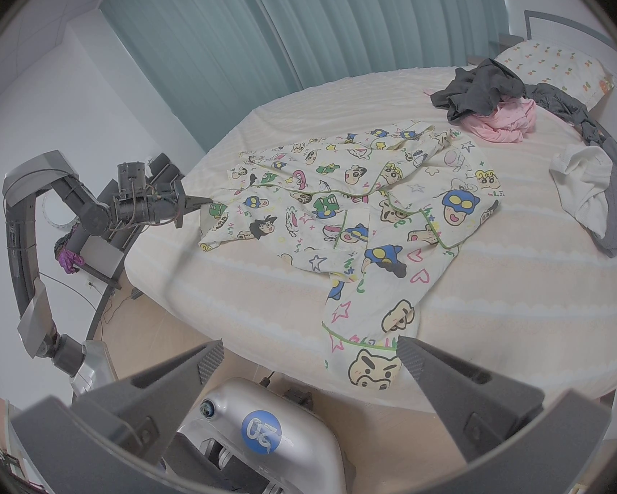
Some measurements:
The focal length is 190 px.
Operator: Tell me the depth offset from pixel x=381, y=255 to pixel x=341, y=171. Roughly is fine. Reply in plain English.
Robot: In this image, pixel x=341, y=171 is behind pixel x=381, y=255 by roughly 13 cm.
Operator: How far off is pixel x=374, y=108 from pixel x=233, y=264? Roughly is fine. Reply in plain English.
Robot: The estimated distance from pixel x=374, y=108 to pixel x=233, y=264 is 62 cm.
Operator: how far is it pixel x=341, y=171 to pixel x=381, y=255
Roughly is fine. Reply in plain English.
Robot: The distance from pixel x=341, y=171 to pixel x=381, y=255 is 20 cm.
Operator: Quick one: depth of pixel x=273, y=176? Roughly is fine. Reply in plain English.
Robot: The distance between the lens and pixel x=273, y=176 is 43 cm.
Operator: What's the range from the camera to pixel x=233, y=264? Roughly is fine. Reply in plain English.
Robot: From the look of it, pixel x=233, y=264 is 33 cm from the camera.
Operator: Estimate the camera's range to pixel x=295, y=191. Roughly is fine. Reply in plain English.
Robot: From the lens, pixel x=295, y=191 is about 36 cm away.
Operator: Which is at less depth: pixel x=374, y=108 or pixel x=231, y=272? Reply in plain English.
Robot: Checking pixel x=374, y=108 against pixel x=231, y=272, the one with less depth is pixel x=231, y=272.
